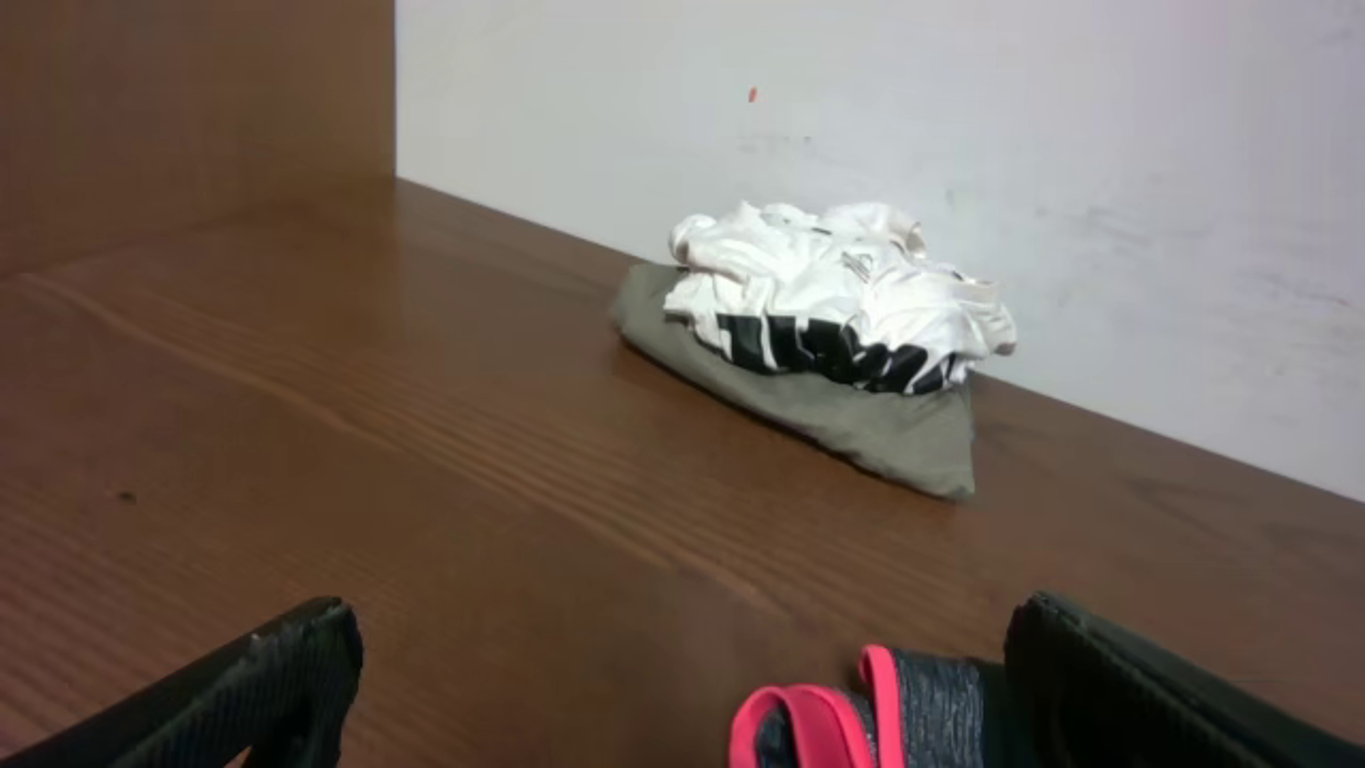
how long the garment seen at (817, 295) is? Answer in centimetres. 22.6 cm
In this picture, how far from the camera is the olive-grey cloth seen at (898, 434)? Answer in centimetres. 42.7 cm
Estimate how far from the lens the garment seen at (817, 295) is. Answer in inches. 17.1 in
